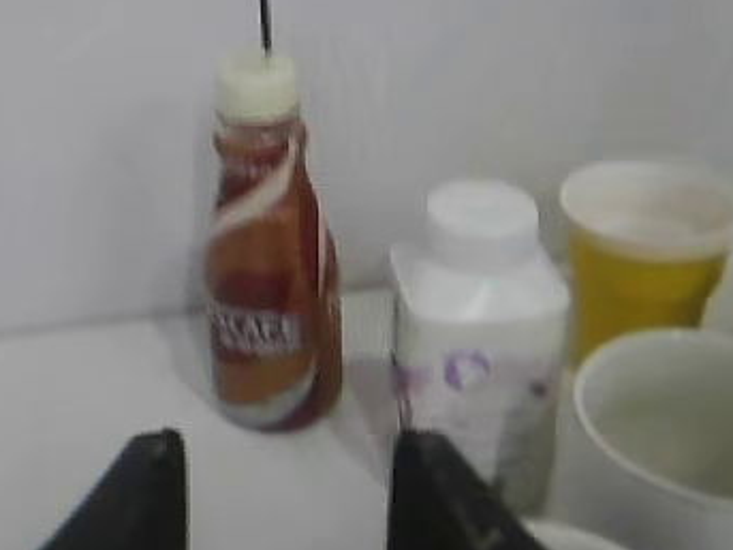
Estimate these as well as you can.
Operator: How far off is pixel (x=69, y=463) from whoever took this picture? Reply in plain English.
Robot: The estimated depth of pixel (x=69, y=463) from the camera is 43.2 centimetres.
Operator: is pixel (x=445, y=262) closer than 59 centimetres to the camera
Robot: yes
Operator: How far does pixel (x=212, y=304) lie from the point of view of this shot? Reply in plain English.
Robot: The camera sees pixel (x=212, y=304) at a depth of 42.8 centimetres.
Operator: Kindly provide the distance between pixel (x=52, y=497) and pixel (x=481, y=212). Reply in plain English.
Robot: Measured in 3D, the distance from pixel (x=52, y=497) to pixel (x=481, y=212) is 20.3 centimetres.
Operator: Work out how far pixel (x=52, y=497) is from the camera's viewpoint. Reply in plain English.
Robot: The range from the camera to pixel (x=52, y=497) is 41.5 centimetres.
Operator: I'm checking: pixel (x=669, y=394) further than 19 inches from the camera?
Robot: no
